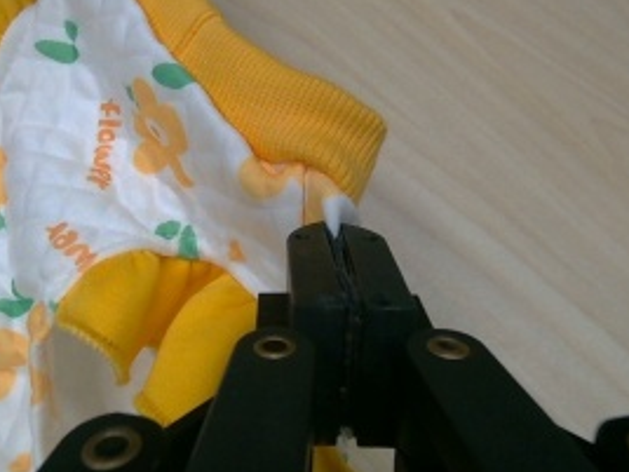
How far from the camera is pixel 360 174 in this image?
9.6cm

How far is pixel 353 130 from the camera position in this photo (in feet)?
0.307

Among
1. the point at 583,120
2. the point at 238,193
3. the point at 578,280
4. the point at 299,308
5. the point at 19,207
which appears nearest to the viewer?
the point at 299,308

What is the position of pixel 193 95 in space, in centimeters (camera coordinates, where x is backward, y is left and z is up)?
(-9.6, 2.3, 2.7)

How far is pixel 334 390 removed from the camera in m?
0.080

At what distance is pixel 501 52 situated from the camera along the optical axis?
0.213 meters

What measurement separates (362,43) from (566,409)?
15.4cm

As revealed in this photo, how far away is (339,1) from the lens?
221mm

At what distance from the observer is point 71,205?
116 mm

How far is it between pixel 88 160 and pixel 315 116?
0.225ft

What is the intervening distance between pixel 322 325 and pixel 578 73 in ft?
0.618

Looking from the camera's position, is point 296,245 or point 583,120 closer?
point 296,245

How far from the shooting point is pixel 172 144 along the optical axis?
11.0 cm

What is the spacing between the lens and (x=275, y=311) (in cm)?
8.4

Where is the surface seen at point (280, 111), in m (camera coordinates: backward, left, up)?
(-0.094, 0.006, 0.023)

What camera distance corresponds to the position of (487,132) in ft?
0.650

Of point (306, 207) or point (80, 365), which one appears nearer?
point (306, 207)

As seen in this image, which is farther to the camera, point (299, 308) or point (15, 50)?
point (15, 50)

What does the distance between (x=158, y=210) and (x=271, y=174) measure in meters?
0.041

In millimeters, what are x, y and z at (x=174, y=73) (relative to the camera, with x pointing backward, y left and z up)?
(-98, 27, 32)

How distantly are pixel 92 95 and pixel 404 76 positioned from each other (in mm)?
122

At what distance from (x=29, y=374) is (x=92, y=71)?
8.5 cm

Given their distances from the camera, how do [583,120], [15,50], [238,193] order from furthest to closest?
[583,120], [15,50], [238,193]
